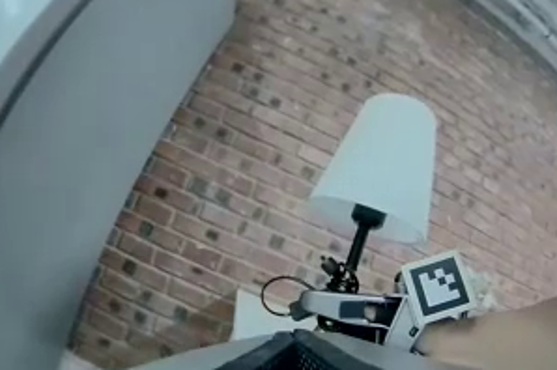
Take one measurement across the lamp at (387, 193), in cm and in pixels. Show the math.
Real size ≈ 13.6 cm
Endpoints: (315, 188), (431, 197)
Size in pixels = sqrt((431 - 315)^2 + (197 - 188)^2) = 116 px
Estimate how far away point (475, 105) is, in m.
1.07
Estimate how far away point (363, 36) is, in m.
1.00
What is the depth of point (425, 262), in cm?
28.0
